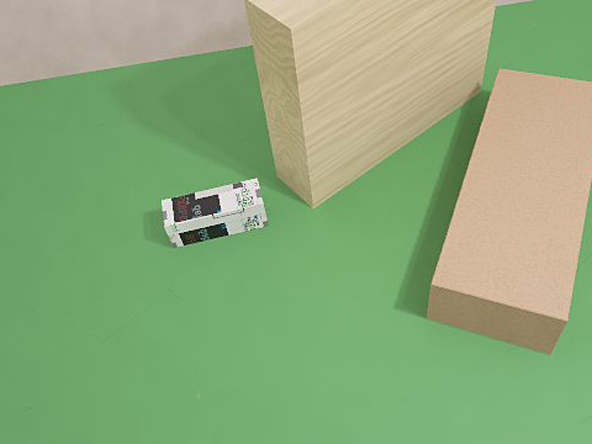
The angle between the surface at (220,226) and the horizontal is 90°.
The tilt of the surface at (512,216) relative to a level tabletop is 0°.
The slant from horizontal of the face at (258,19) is 90°.
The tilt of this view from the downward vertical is 38°.
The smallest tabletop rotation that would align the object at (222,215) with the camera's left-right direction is 12°.
